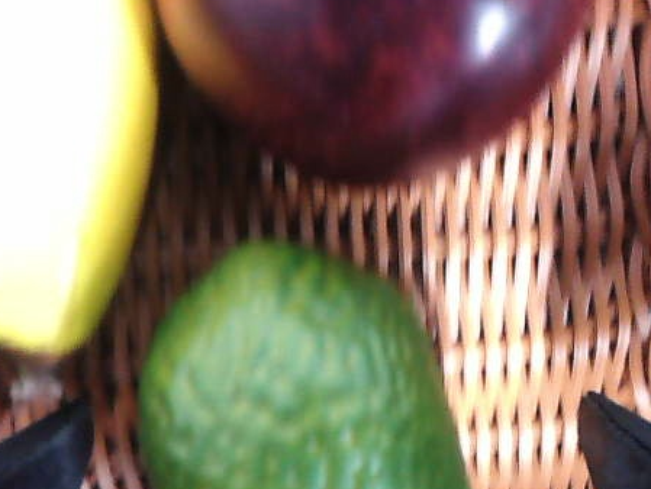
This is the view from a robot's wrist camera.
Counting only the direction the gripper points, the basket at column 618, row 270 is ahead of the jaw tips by 0.037 m.
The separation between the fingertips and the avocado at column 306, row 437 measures 0.027 m.
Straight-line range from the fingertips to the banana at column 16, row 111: 0.075 m.
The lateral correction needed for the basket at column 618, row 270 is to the right.
